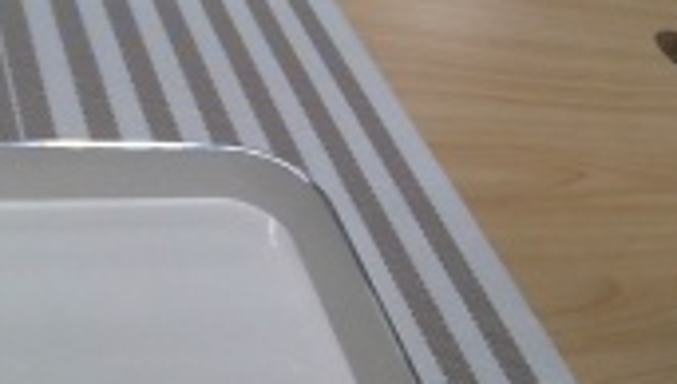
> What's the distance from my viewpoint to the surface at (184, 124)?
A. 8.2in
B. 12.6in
B
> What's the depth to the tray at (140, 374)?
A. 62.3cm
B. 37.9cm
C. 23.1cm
C
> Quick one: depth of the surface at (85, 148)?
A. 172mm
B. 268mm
B
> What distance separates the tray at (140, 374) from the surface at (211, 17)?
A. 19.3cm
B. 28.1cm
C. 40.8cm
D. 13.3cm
A
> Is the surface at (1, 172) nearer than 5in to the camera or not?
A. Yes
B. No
B
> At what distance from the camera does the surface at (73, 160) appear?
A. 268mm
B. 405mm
A
